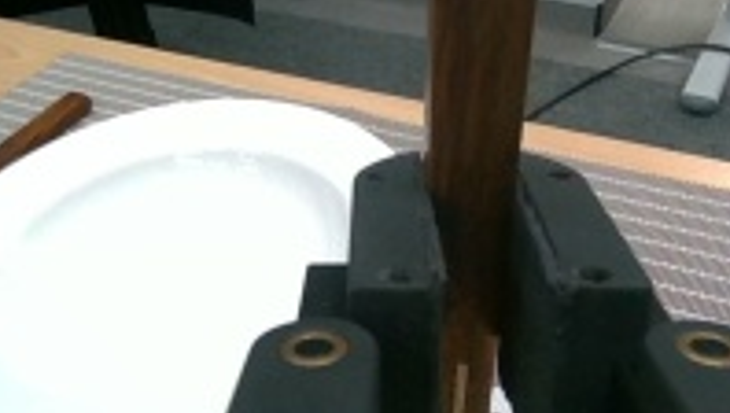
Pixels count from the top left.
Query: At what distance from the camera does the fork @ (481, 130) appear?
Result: About 89 mm.
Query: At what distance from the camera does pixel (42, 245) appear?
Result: About 361 mm.
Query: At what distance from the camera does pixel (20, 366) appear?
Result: About 307 mm.
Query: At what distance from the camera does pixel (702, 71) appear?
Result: About 1569 mm.
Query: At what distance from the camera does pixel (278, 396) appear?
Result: About 66 mm.
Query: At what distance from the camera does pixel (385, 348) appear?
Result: About 78 mm.
